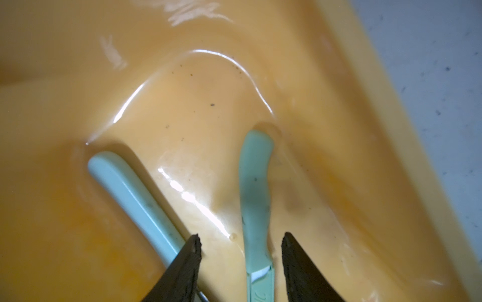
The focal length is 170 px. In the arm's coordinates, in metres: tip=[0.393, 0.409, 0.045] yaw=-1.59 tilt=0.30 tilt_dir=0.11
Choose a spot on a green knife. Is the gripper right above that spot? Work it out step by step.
Green knife: pixel (254, 188)
Where the gripper would land: (240, 225)
Error right in the image ≈ 0.009 m
Error up in the image ≈ 0.025 m
Image right, in the arm's axes = (cos(yaw), sin(yaw)) = (cos(-1.59), sin(-1.59)) = (-0.019, -1.000)
Image up, in the arm's axes = (-sin(yaw), cos(yaw)) = (1.000, -0.019)
Move = error right * image right + error up * image up = 0.009 * (-0.019, -1.000) + 0.025 * (1.000, -0.019) = (0.025, -0.009) m
Target = tip + move = (0.393, 0.409) + (0.025, -0.009) = (0.418, 0.400) m
Length of the move = sqrt(0.025^2 + (-0.009)^2) = 0.027 m
Lined up (within 0.02 m)? 0.027 >= 0.02, so no
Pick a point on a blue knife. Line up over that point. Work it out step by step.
Blue knife: pixel (136, 193)
Where the gripper would land: (240, 225)
Error right in the image ≈ -0.067 m
Error up in the image ≈ 0.021 m
Image right, in the arm's axes = (cos(yaw), sin(yaw)) = (cos(-1.59), sin(-1.59)) = (-0.019, -1.000)
Image up, in the arm's axes = (-sin(yaw), cos(yaw)) = (1.000, -0.019)
Move = error right * image right + error up * image up = -0.067 * (-0.019, -1.000) + 0.021 * (1.000, -0.019) = (0.022, 0.067) m
Target = tip + move = (0.393, 0.409) + (0.022, 0.067) = (0.415, 0.476) m
Length of the move = sqrt(0.022^2 + 0.067^2) = 0.071 m
Lined up before moving (within 0.02 m)? 0.071 >= 0.02, so no
